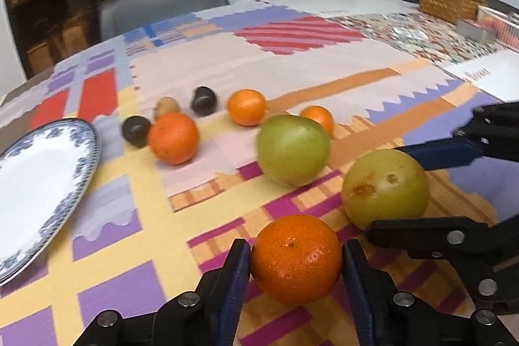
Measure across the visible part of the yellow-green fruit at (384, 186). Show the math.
True span ~ 4.8 cm
Endpoints: (341, 196), (426, 177)
Span in pixels = sqrt((426 - 341)**2 + (196 - 177)**2) = 87 px
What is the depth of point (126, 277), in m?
0.141
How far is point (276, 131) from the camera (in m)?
0.169
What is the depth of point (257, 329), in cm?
12.7
